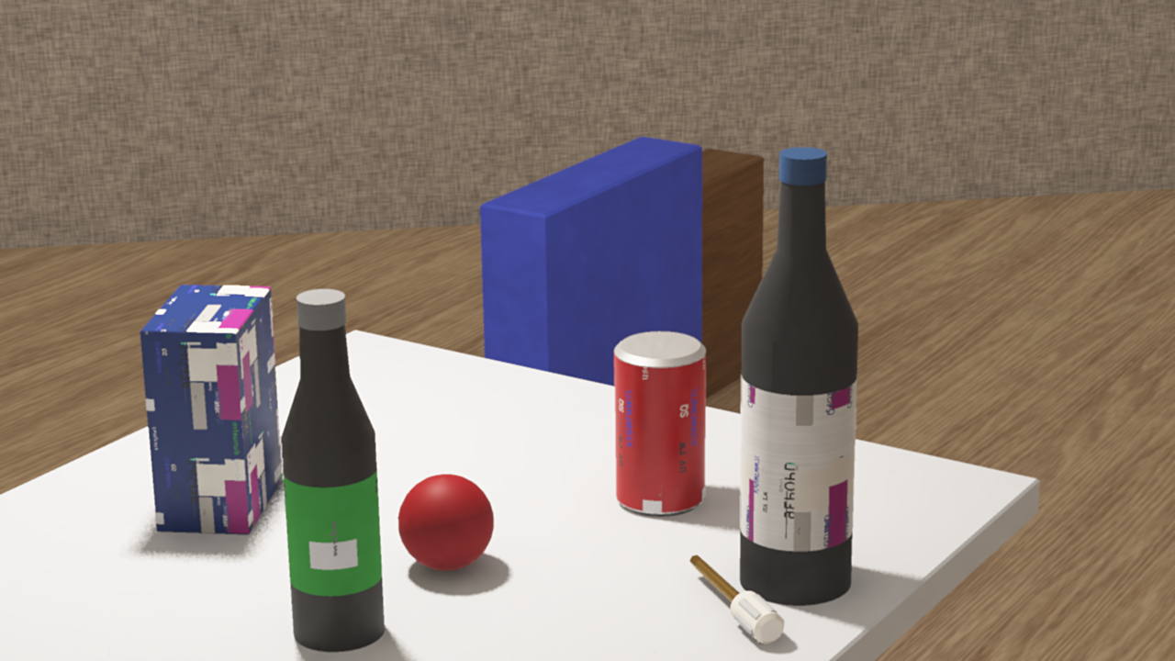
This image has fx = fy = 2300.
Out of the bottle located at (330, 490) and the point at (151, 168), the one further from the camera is the point at (151, 168).
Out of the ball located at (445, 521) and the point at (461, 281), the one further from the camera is the point at (461, 281).
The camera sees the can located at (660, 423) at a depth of 1.64 m.
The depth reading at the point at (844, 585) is 1.54 m.
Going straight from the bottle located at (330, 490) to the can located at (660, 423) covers 0.29 m.
